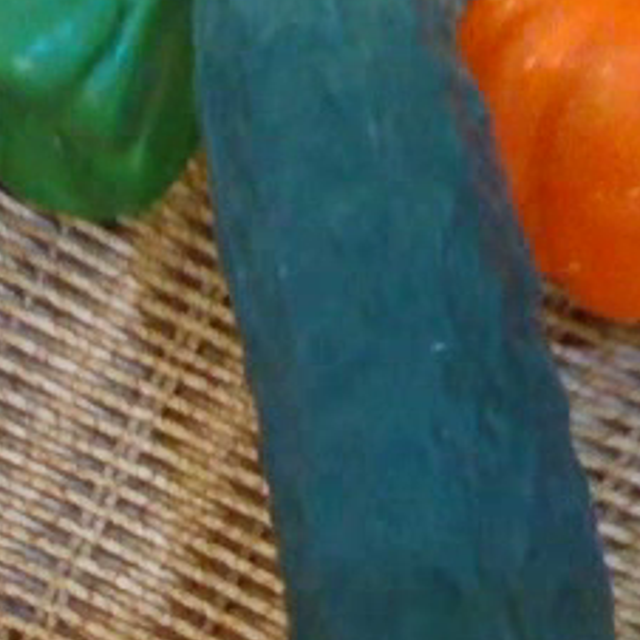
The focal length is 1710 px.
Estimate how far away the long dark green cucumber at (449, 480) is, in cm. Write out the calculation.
True span ≈ 3.0 cm
Opposite edges: (276, 519), (572, 454)
Apparent span = √((572 − 276)² + (519 − 454)²) = 303 px
Distance from the camera = focal length × true span / apparent span = 1710 × 3.0 / 303 = 16.9 cm
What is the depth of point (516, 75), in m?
0.279
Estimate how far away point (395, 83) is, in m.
0.174
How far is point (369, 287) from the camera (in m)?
0.169
